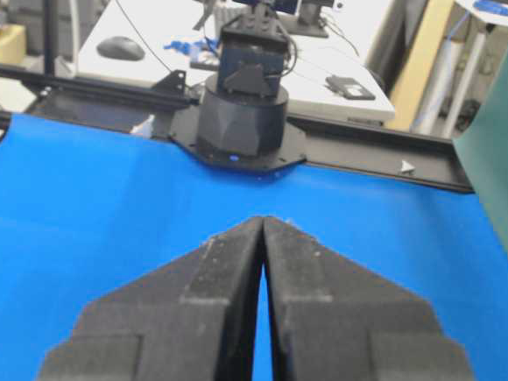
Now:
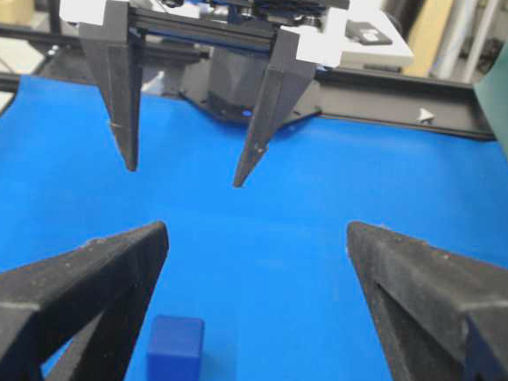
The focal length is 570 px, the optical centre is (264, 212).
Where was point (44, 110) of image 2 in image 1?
[34, 148]
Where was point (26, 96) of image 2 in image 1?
[19, 134]
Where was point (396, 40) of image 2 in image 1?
[379, 96]
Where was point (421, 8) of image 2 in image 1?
[403, 67]
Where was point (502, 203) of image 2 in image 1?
[480, 254]
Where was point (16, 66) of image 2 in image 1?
[7, 104]
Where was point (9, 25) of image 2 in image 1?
[2, 66]
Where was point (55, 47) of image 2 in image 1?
[48, 88]
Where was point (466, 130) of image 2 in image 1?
[445, 183]
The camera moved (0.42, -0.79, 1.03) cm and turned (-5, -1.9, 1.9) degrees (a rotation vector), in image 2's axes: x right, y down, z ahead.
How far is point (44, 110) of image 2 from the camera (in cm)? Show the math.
Same point in image 1: (34, 148)
Lens distortion: small
Without the rotation = (34, 148) rotated by (5, 1.9, -1.9) degrees = (50, 106)
Shift in x = 50 - 44 = 6 px, too small to triangulate
Estimated depth ≈ 71.1 cm
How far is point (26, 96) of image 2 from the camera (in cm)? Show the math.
Same point in image 1: (19, 134)
Lens distortion: small
Without the rotation = (19, 134) rotated by (5, 1.9, -1.9) degrees = (34, 92)
Shift in x = 34 - 26 = 8 px, too small to triangulate
Estimated depth ≈ 73.0 cm
